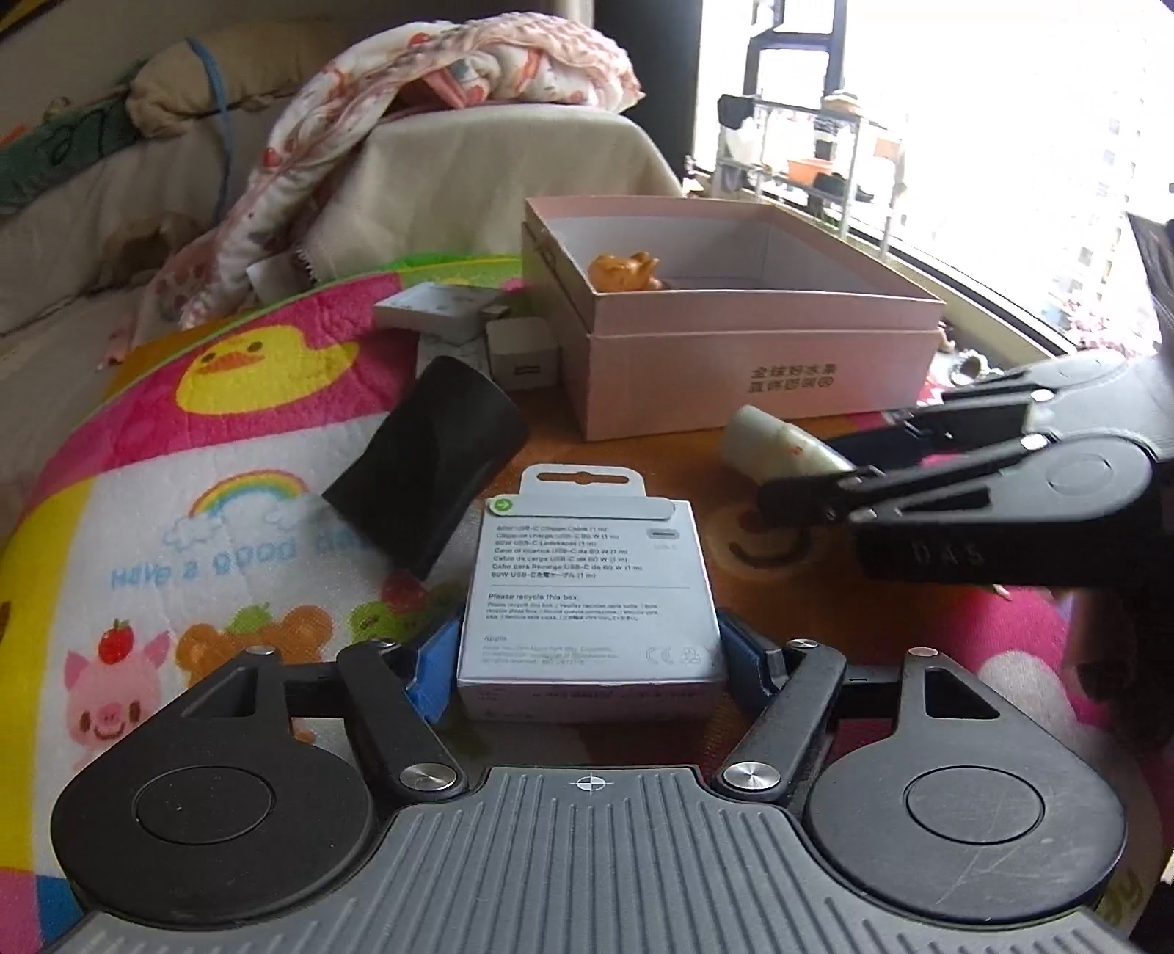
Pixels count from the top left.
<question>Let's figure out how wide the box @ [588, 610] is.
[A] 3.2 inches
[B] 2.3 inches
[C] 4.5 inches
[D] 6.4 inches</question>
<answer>[B] 2.3 inches</answer>
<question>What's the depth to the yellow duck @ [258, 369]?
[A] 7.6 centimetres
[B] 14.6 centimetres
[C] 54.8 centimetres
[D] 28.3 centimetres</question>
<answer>[D] 28.3 centimetres</answer>
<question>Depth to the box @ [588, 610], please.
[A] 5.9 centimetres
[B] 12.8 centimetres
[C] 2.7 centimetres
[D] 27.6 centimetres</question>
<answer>[B] 12.8 centimetres</answer>
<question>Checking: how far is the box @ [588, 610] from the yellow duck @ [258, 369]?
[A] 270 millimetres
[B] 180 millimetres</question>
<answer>[A] 270 millimetres</answer>
